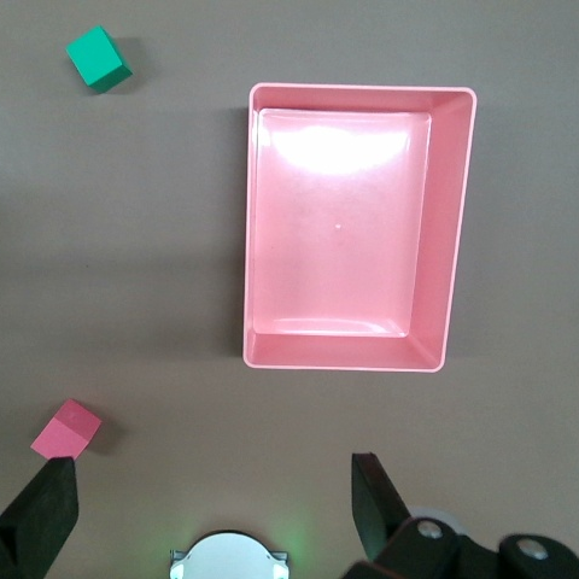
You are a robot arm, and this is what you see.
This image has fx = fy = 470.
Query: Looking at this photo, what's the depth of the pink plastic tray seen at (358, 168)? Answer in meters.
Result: Approximately 0.602 m
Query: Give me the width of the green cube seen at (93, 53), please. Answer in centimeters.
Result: Approximately 5.2 cm
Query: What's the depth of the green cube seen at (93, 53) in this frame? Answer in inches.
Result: Approximately 20.9 in
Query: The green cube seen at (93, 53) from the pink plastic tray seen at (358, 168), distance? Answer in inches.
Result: Approximately 13.7 in
